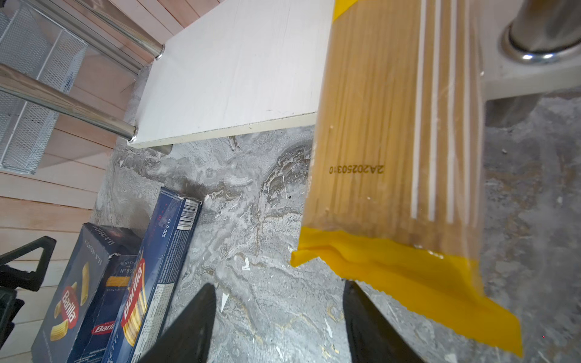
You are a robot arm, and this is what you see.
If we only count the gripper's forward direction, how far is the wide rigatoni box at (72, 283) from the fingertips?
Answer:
15.7 cm.
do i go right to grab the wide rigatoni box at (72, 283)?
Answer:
No.
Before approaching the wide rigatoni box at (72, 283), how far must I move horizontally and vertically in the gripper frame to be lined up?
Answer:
32.0 cm to the left, 19.7 cm down.
